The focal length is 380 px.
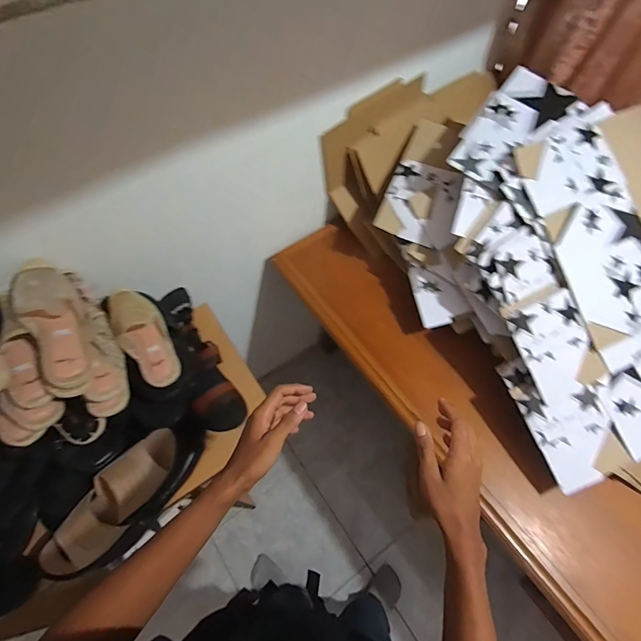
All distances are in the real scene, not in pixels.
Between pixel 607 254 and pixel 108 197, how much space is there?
961mm

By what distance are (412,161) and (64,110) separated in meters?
0.71

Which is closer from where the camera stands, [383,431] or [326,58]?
[326,58]

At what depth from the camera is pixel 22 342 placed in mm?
623

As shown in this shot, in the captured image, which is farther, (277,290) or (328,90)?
(277,290)

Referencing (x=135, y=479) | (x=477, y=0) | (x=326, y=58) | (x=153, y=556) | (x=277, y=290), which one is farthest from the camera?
(x=277, y=290)

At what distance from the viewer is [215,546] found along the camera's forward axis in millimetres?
1337

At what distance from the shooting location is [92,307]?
660 mm

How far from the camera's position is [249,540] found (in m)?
1.35

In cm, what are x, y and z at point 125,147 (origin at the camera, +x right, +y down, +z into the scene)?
(-33.3, -29.5, 65.1)

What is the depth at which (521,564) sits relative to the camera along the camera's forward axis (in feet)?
2.32

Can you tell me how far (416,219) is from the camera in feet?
2.88

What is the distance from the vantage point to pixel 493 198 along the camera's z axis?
2.517ft

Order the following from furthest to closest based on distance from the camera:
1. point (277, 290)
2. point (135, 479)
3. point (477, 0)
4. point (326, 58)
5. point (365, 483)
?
point (365, 483)
point (277, 290)
point (477, 0)
point (326, 58)
point (135, 479)

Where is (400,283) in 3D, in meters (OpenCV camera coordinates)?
(0.220, -0.100, 1.047)

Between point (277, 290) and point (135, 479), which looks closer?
point (135, 479)

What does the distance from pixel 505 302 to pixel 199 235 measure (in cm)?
70.6

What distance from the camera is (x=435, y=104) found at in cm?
99.5

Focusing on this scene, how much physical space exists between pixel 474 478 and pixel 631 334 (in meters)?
0.55

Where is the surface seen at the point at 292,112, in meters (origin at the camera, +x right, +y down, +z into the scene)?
(-0.060, -0.436, 0.800)

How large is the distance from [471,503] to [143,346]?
0.60 m

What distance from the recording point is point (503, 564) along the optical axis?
1248mm

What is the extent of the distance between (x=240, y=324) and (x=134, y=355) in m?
0.55
